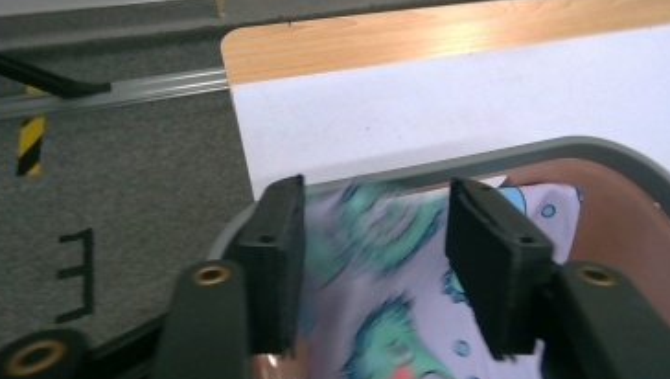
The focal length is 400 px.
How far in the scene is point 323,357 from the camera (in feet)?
0.505

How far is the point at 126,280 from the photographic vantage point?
86.1cm

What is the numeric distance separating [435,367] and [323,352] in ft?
0.172

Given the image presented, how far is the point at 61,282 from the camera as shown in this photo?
848 millimetres

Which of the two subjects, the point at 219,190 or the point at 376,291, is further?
the point at 219,190

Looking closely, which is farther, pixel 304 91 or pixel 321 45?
pixel 321 45

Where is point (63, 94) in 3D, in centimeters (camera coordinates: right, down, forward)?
(-72.9, -25.5, 106.3)

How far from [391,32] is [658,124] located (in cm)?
23.8

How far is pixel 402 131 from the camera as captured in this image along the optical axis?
289 millimetres

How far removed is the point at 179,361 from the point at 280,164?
0.217 meters

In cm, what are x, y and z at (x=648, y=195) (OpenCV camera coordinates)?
(13.8, 0.3, 17.4)

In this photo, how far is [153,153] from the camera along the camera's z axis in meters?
1.035

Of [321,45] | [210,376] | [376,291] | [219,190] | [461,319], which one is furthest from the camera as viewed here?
[219,190]

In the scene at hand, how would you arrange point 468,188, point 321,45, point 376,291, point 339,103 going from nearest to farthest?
1. point 468,188
2. point 376,291
3. point 339,103
4. point 321,45

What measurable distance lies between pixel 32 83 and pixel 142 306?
66.4cm

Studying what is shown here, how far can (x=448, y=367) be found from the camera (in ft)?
0.568

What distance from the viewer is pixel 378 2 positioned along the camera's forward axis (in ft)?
4.701

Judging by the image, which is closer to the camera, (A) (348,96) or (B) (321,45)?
(A) (348,96)

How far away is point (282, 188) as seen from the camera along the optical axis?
9.7 cm

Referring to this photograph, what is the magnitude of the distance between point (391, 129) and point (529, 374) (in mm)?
175

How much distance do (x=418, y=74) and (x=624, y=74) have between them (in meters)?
0.188

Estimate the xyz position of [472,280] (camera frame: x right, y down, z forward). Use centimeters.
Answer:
(3.1, 2.0, 8.9)

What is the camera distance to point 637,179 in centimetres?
17.6
